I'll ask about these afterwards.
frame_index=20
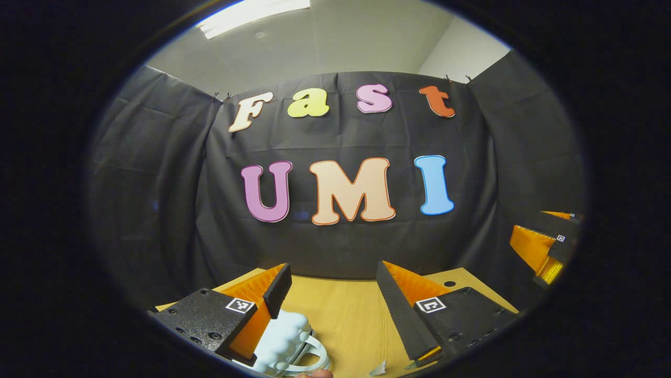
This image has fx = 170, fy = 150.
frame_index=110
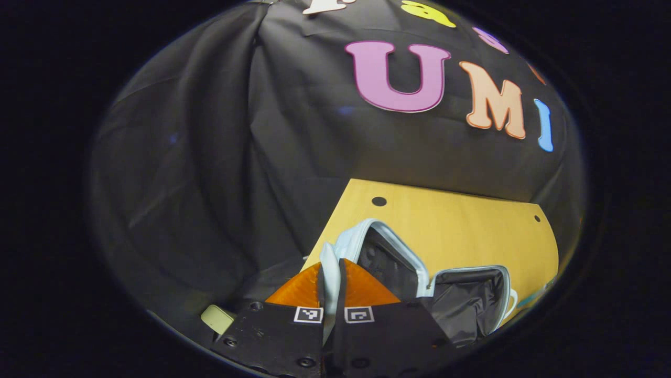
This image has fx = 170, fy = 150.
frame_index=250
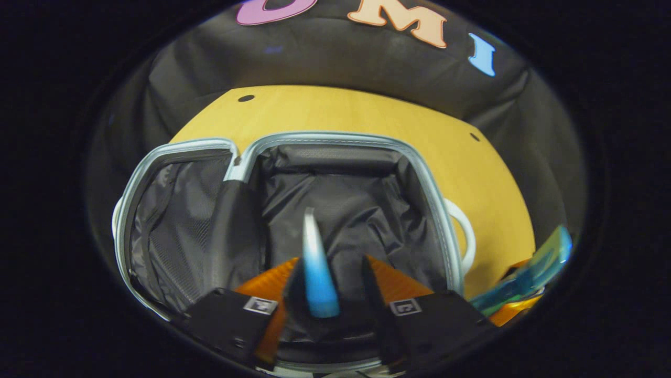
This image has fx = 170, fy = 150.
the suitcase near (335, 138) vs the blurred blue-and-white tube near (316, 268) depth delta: 7 cm
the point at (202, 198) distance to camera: 18 cm
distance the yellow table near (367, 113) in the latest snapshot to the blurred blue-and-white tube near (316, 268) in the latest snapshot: 42 cm
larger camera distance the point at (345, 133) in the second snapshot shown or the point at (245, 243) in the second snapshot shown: the point at (245, 243) in the second snapshot shown
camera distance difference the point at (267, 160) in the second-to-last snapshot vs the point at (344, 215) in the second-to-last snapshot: 12 cm
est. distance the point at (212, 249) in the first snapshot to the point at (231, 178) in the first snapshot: 50 cm
